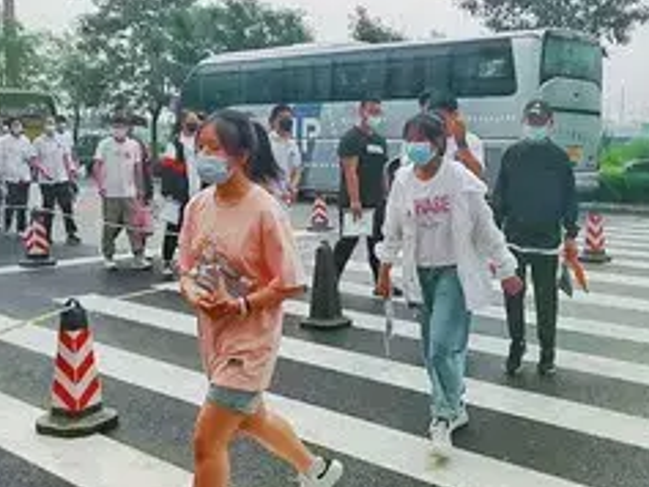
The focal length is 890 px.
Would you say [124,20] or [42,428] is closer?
[42,428]

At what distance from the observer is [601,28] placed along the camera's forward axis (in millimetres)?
26208

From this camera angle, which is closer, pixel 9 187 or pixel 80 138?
pixel 9 187

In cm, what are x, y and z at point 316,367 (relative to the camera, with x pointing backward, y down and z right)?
(-644, 90, -5)

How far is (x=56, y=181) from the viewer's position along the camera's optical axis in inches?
532

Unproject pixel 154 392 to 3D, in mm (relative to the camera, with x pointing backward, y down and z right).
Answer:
(-6005, 985, -1109)

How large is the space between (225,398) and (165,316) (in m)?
5.08

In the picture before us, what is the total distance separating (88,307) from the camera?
879cm

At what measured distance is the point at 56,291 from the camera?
978cm

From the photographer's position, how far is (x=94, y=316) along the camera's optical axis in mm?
8400

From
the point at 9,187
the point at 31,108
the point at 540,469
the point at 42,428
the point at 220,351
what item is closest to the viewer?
the point at 220,351

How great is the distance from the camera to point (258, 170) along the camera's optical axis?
3.48m

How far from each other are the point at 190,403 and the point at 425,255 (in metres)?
1.95

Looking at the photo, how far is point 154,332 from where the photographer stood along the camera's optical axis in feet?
25.3

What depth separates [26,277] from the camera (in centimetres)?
1067

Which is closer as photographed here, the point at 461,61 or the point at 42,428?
the point at 42,428

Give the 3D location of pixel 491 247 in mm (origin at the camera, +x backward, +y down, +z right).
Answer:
(-4766, 22, 912)

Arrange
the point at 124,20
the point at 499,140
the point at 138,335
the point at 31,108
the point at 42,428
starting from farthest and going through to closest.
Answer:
the point at 124,20 > the point at 31,108 > the point at 499,140 > the point at 138,335 > the point at 42,428

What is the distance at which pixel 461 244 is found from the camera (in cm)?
470

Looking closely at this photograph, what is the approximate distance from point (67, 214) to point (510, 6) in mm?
17848

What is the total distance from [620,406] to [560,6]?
2271 cm

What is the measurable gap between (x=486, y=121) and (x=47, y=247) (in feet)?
30.4

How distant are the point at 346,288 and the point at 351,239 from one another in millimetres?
688
